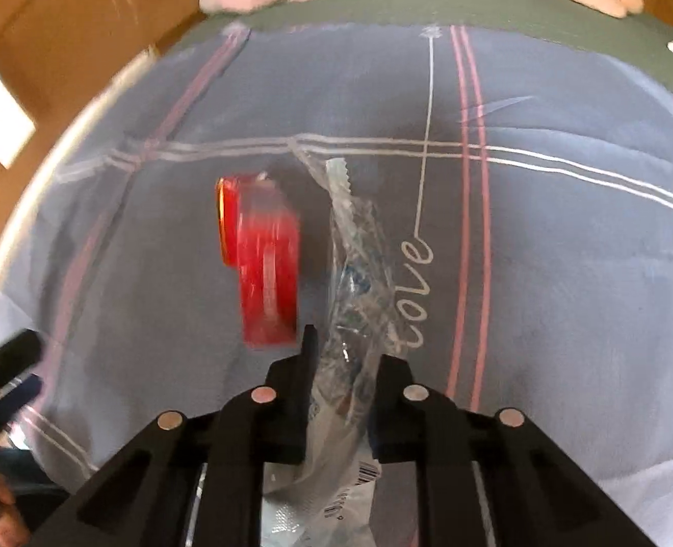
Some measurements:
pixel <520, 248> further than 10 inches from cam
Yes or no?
no
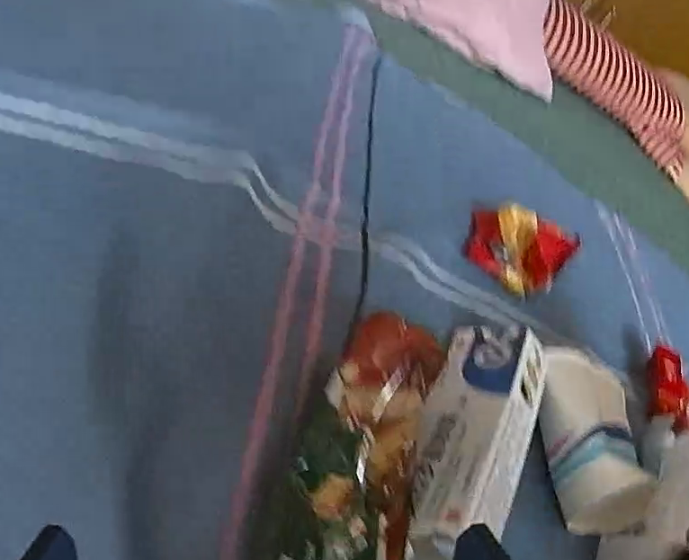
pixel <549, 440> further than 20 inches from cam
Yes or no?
no
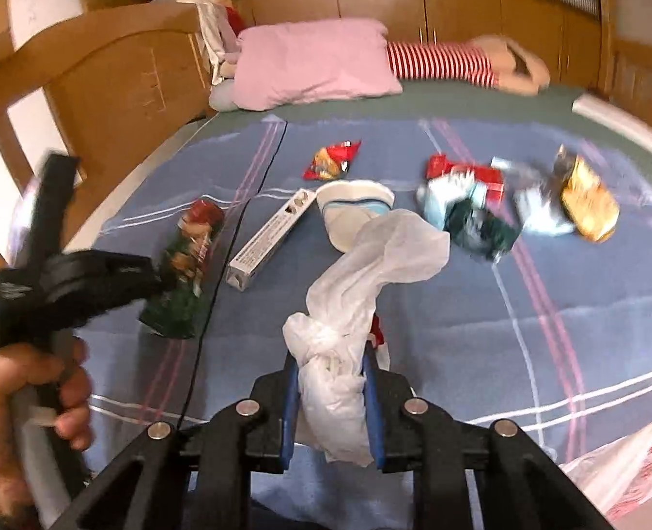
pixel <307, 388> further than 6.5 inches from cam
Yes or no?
no
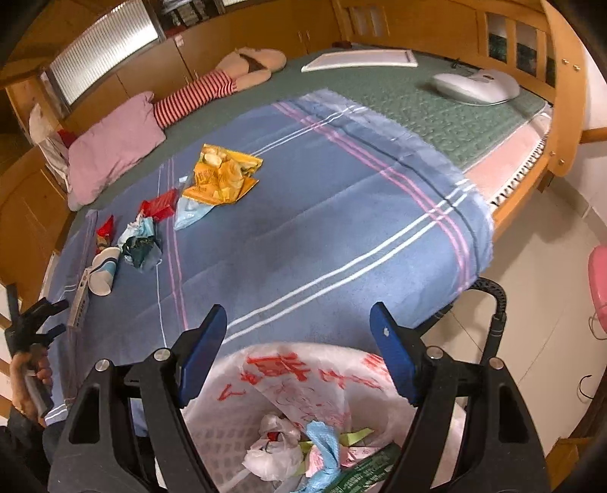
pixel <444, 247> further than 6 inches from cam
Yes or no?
yes
